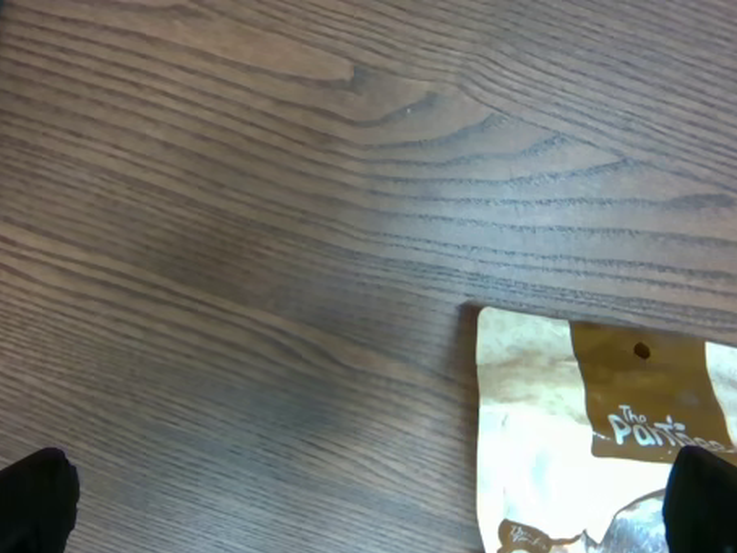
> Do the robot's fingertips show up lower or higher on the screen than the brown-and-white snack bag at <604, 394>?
lower
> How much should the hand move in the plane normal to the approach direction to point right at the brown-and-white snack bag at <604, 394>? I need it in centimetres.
11.4 cm right, then 7.5 cm down
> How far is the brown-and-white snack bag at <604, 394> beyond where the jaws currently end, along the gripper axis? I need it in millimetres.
125 mm
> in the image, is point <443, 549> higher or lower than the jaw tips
lower
